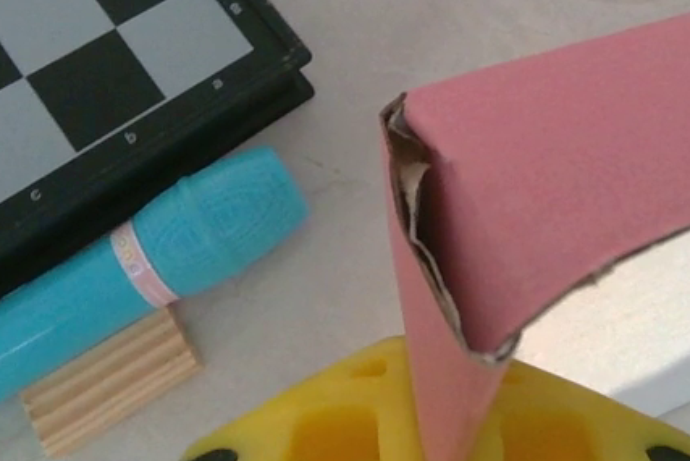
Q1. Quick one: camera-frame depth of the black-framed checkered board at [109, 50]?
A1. The camera is 0.261 m from the black-framed checkered board at [109, 50].

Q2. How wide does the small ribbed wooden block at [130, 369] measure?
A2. Something like 0.029 m.

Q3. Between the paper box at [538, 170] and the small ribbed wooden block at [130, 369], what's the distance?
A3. Best guess: 0.244 m.

